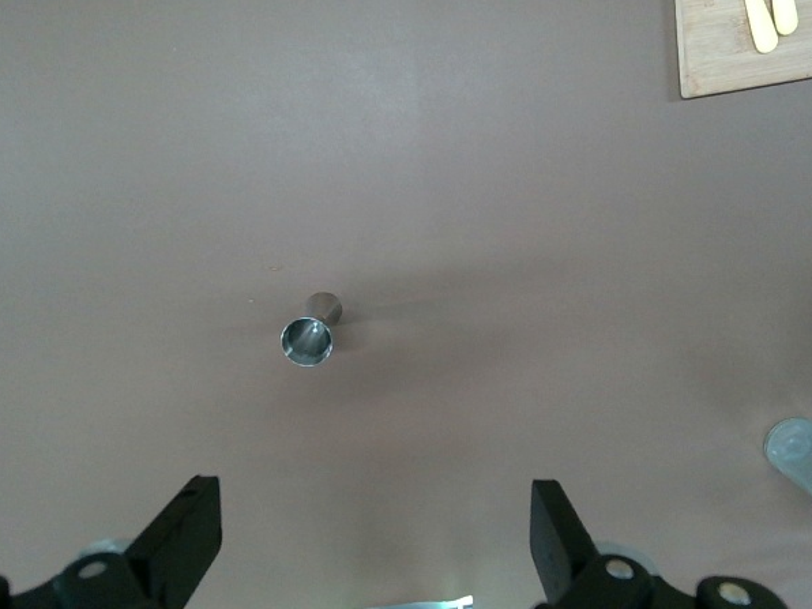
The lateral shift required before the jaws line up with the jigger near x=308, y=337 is 3.7 inches to the left.
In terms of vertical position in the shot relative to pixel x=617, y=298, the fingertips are further down.
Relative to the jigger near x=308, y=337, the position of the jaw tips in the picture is lower.
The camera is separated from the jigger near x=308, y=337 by 20.6 inches.
